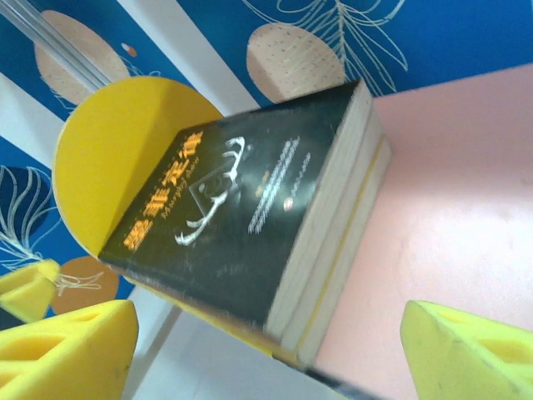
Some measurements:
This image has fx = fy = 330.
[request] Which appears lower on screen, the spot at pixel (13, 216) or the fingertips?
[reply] the fingertips
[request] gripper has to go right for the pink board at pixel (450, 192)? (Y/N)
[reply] Y
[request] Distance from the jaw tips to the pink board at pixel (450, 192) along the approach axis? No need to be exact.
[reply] 8 centimeters
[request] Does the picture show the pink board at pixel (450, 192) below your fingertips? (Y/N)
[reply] N
